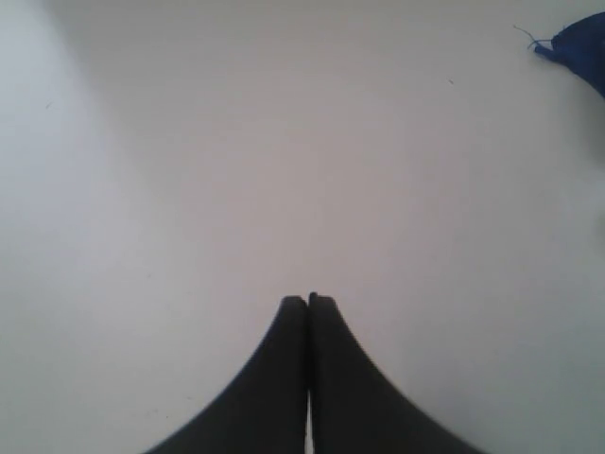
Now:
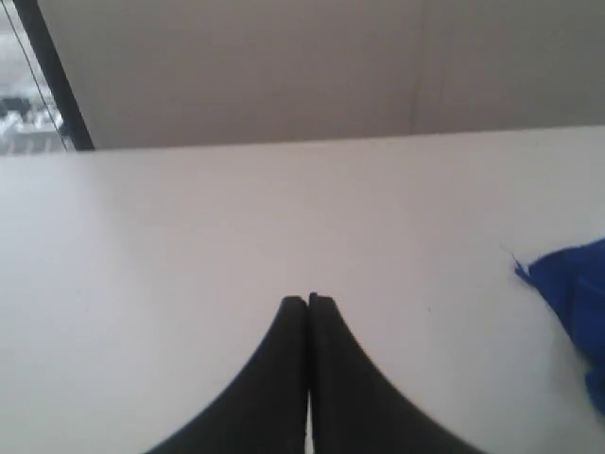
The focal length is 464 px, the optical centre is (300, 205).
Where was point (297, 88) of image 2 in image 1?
out of view
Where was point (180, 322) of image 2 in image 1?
[161, 123]
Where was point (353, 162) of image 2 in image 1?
out of view
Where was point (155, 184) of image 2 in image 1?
[130, 18]
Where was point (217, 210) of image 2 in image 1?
[201, 31]
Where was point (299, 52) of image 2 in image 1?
out of view
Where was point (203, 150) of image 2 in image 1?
out of view
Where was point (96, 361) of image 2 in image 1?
[68, 162]
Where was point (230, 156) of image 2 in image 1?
out of view
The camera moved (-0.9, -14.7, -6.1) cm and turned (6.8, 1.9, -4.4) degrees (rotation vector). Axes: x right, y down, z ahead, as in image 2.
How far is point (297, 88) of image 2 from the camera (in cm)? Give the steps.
Same point in image 1: out of view, so can't triangulate
Estimated depth ≈ 80.6 cm
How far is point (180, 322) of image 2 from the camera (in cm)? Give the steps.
Same point in image 1: (161, 123)
Lens distortion: small
Corrected for the turn = (161, 123) rotated by (-6.8, -1.9, 4.4) degrees = (151, 167)
Disparity in y = 167 − 322 = -155 px
Pixels from centre = 167 − 205 = -38 px
Depth = (focal length × move down − pixels from centre × move ahead) ÷ disparity = (464 × (-14.7) − (-38) × (-6.1)) ÷ (-155) = (-6820.8 − 231.8) ÷ (-155) = -7052.6 ÷ (-155) = 45.5 cm
